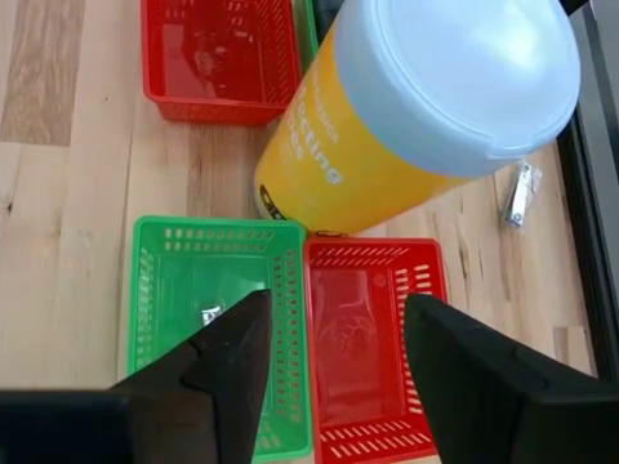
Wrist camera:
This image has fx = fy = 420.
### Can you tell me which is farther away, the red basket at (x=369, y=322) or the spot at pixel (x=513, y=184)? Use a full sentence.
Comparing the red basket at (x=369, y=322) with the spot at pixel (x=513, y=184), the object at greater depth is the spot at pixel (x=513, y=184).

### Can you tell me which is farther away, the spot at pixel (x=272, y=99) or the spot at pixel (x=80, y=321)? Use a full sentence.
Comparing the spot at pixel (x=272, y=99) with the spot at pixel (x=80, y=321), the object at greater depth is the spot at pixel (x=272, y=99).

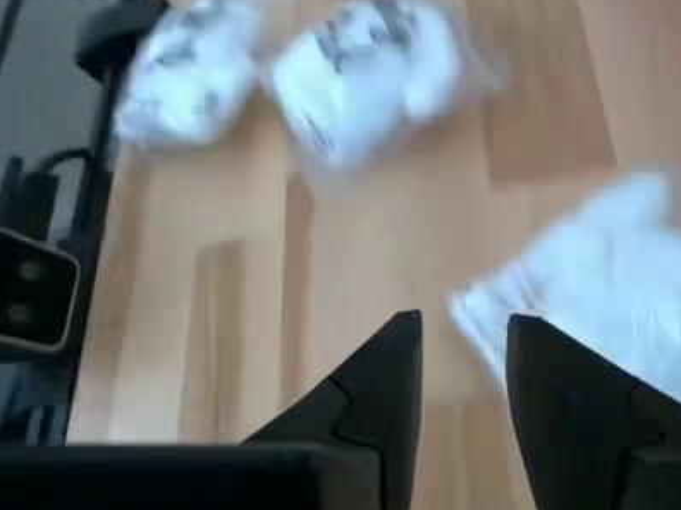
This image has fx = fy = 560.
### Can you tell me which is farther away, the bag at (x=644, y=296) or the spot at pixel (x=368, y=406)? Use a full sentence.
Comparing the bag at (x=644, y=296) with the spot at pixel (x=368, y=406), the object at greater depth is the bag at (x=644, y=296).

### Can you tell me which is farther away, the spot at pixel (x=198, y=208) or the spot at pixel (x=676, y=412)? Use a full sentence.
Comparing the spot at pixel (x=198, y=208) with the spot at pixel (x=676, y=412), the object at greater depth is the spot at pixel (x=198, y=208).

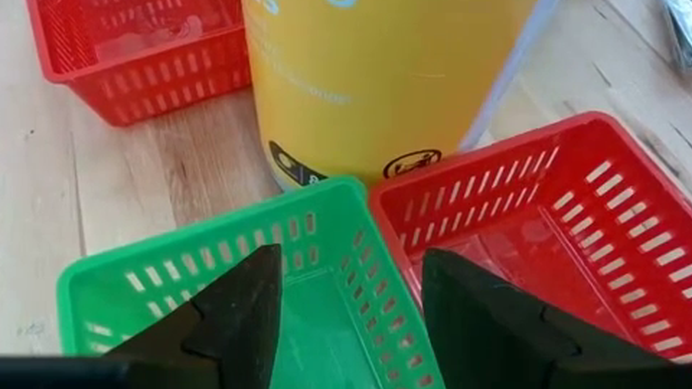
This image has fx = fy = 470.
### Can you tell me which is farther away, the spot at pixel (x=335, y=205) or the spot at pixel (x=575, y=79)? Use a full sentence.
Comparing the spot at pixel (x=335, y=205) with the spot at pixel (x=575, y=79), the object at greater depth is the spot at pixel (x=575, y=79).

